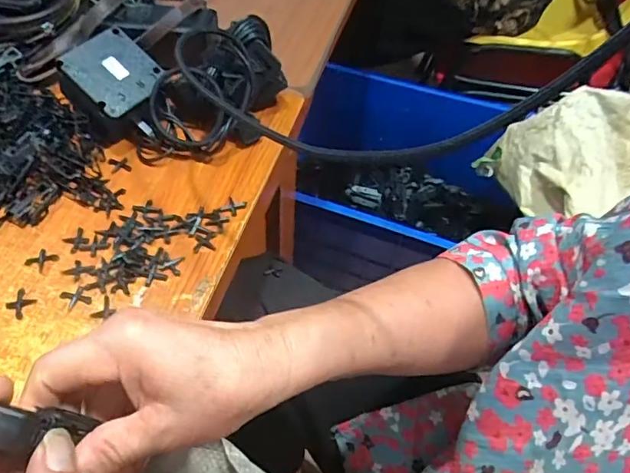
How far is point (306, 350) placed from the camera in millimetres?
266

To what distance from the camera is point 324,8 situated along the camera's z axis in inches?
27.92

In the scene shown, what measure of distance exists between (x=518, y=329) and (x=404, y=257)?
54.8 cm

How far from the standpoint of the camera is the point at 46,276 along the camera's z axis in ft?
1.20

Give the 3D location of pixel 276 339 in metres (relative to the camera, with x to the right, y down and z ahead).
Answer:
(-0.021, 0.054, 0.263)

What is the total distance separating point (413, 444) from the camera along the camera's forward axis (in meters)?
0.46

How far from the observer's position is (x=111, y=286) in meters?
0.36

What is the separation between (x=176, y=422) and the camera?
0.23 metres

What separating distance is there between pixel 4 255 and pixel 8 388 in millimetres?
213

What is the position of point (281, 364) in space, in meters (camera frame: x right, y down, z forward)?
(-0.018, 0.065, 0.256)

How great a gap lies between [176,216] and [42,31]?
11.27 inches

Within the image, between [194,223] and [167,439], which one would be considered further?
[194,223]

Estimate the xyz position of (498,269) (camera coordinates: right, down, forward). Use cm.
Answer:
(12.1, 2.2, 34.5)

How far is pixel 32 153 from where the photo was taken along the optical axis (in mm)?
407

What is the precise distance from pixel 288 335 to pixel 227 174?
0.22 meters

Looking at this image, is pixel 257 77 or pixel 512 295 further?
pixel 257 77

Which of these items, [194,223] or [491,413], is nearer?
[491,413]

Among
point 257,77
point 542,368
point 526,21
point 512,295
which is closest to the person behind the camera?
point 542,368

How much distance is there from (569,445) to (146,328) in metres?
0.22

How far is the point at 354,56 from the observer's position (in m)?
1.17

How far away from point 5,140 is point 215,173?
19.0 centimetres

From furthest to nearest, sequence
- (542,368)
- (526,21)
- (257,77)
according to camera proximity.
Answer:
(526,21), (257,77), (542,368)

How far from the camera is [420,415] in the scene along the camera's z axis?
466 millimetres
